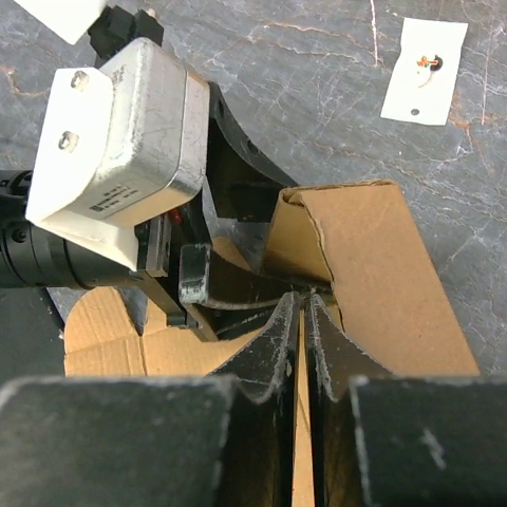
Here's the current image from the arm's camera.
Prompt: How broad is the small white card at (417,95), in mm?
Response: Something like 43 millimetres.

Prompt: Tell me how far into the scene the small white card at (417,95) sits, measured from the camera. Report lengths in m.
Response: 0.288 metres, roughly.

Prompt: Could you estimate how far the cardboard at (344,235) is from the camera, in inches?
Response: Somewhere near 6.7 inches.

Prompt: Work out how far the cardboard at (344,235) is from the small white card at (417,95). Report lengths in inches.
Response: Estimated: 6.6 inches.

